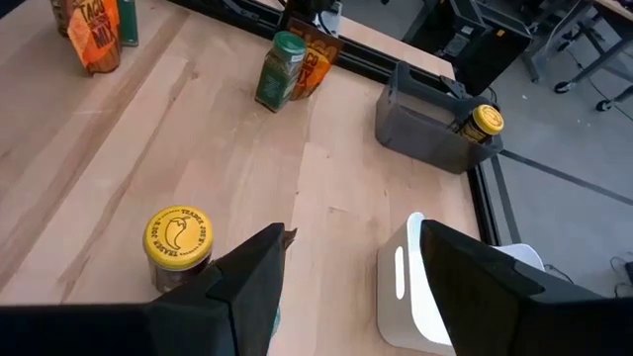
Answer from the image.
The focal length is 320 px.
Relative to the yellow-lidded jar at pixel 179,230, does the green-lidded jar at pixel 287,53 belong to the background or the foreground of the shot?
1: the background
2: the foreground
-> 1
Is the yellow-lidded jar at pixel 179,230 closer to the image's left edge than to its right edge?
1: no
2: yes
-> 2
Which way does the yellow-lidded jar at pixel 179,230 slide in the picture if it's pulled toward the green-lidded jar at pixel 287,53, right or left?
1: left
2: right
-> 2
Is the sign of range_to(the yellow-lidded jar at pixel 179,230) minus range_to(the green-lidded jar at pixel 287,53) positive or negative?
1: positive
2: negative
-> 2
